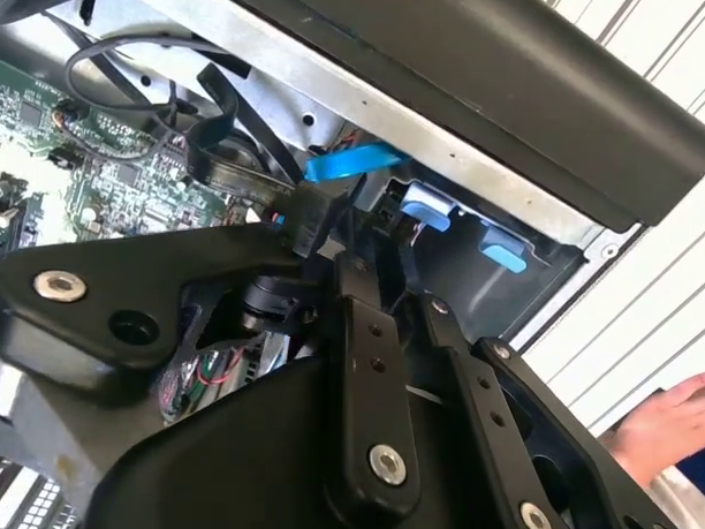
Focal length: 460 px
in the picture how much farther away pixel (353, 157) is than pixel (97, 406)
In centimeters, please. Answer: 6.7
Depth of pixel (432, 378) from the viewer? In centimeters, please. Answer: 10.2
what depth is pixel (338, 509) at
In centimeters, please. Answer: 6.3
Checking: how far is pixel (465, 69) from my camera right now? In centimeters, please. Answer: 11.3
